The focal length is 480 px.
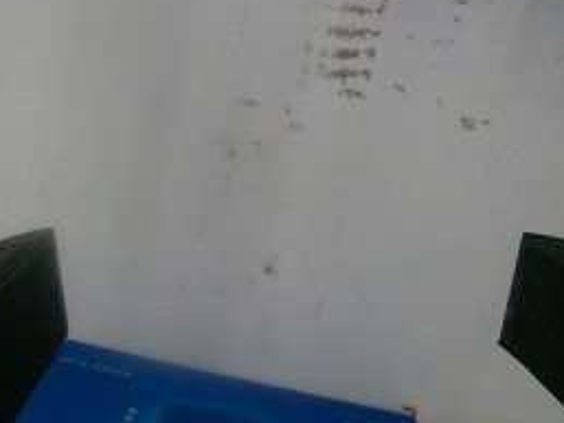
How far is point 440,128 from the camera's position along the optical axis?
284mm

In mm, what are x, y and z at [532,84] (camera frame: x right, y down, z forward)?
(137, -70, 279)

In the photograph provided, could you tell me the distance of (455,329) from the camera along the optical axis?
1.005 ft

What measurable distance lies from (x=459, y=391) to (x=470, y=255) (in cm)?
9.1

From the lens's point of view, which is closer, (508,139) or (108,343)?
(508,139)

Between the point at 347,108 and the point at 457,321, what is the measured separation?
0.486 ft

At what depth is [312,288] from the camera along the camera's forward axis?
30.3 cm

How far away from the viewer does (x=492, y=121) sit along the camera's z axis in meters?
0.283

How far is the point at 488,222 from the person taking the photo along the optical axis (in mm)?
294

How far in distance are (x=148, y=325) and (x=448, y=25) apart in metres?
0.256

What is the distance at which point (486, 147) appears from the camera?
0.937ft

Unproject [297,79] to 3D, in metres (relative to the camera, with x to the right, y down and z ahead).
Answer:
(0.008, -0.075, 0.280)

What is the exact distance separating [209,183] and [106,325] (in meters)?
0.122

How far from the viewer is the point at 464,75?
0.279 meters

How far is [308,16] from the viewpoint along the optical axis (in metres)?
0.274

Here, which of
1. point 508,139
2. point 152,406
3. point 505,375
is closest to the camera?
point 152,406

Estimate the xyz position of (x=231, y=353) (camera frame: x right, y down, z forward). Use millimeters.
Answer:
(-34, 95, 312)

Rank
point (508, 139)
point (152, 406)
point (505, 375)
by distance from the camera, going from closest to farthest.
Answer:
point (152, 406) → point (508, 139) → point (505, 375)

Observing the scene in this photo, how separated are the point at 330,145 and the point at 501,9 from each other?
0.114m

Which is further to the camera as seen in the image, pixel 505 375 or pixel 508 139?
pixel 505 375

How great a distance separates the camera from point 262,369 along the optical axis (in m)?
0.314

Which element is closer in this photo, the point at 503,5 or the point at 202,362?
the point at 503,5

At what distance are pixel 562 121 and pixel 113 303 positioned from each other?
0.292 metres
